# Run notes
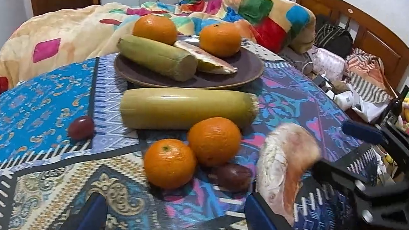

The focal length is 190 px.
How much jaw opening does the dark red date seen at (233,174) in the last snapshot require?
Close to 19 millimetres.
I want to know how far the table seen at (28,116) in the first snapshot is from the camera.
That's 183 millimetres.
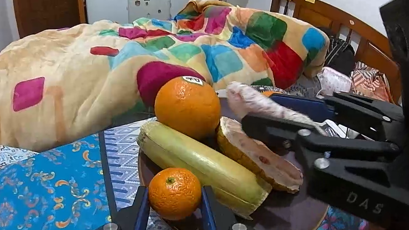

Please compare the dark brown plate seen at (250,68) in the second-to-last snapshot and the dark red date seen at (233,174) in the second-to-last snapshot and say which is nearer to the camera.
The dark red date is in front.
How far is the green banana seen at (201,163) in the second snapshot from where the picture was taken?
139 millimetres, roughly.
